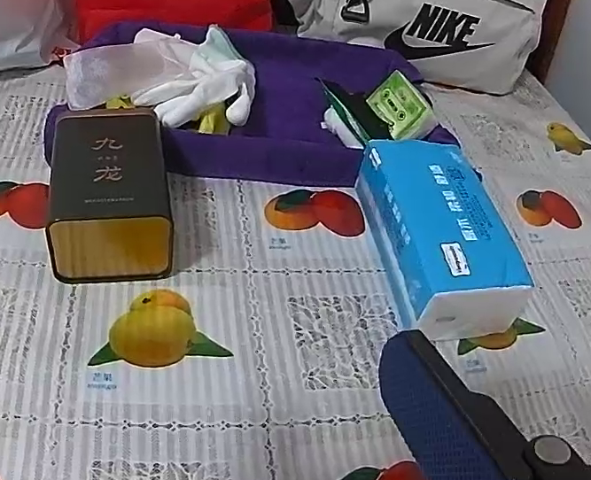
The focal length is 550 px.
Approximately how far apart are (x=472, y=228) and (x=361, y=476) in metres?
0.182

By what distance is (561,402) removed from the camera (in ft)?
1.167

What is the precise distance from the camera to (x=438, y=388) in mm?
98

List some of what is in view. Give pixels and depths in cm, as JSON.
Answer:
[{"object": "green packet", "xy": [399, 109], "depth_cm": 51.0}, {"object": "grey Nike bag", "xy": [421, 7], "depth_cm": 57.3}, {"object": "purple cloth tray", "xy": [279, 149], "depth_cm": 44.1}, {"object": "dark tea tin", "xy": [108, 206], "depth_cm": 32.0}, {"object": "blue tissue pack", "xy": [443, 242], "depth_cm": 36.2}]

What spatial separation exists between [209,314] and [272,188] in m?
0.140

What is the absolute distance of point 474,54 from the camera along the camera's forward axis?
617mm

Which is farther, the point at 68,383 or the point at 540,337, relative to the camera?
the point at 540,337

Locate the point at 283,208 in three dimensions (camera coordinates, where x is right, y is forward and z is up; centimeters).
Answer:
(-0.9, 44.0, 2.5)

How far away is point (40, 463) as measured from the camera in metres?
0.259

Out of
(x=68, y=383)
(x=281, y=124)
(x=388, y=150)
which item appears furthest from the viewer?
(x=281, y=124)

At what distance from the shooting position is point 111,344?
32.3 cm

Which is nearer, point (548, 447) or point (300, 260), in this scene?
point (548, 447)

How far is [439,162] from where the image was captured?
0.421 metres

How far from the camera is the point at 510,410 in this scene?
1.133ft

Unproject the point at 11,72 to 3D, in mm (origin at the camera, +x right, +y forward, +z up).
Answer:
(-302, 511, 181)

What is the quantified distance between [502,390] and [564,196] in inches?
10.59

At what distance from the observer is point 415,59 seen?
0.612 m

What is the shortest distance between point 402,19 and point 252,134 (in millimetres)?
239
